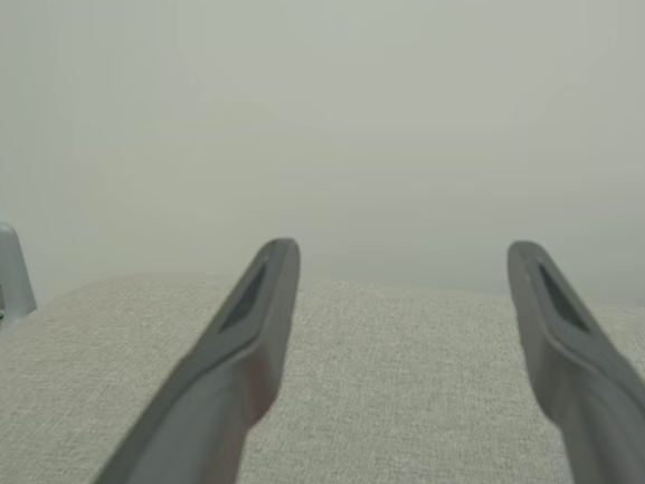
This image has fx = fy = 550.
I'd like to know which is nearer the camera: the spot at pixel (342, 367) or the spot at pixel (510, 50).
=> the spot at pixel (342, 367)
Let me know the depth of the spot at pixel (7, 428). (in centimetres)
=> 32.7 cm
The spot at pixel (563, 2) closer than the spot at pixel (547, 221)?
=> yes
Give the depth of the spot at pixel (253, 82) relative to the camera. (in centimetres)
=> 70.8 cm
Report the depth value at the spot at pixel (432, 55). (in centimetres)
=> 62.6 cm
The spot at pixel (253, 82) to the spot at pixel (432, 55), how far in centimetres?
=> 23.0 cm
